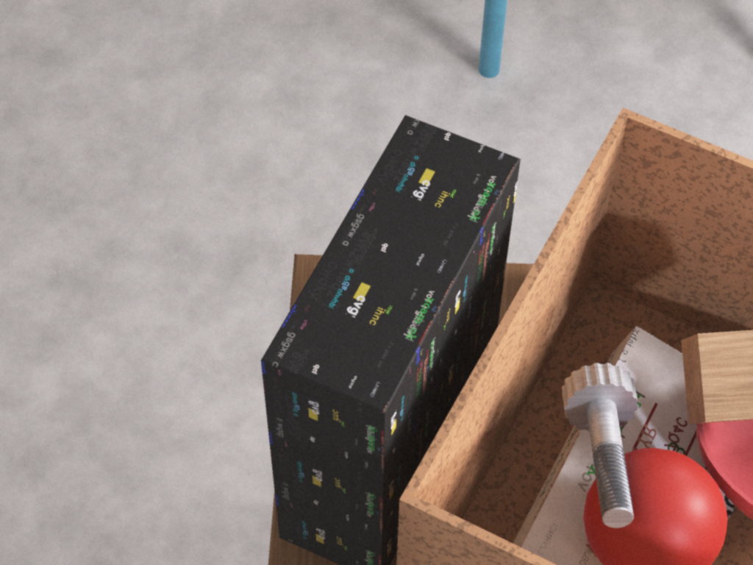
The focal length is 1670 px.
> Looking at this photo, is the point at [746, 322] or the box at [386, 339] farther from where the picture was taken?
The point at [746, 322]
> Is the distance from the camera to the point at [648, 242] greater than the distance to the point at [380, 438]? (Y/N)
Y
> Find the distance between the point at [648, 242] and the box at [386, 339].
About 254 mm
> Find the depth of the bolt at [602, 415].
About 854 mm
> Estimate how far the bolt at [602, 415] lies from the point at [215, 140] in the physical scene.
About 1325 mm
> I'm wondering how far the point at [380, 438] is from the point at [699, 318].
About 302 mm
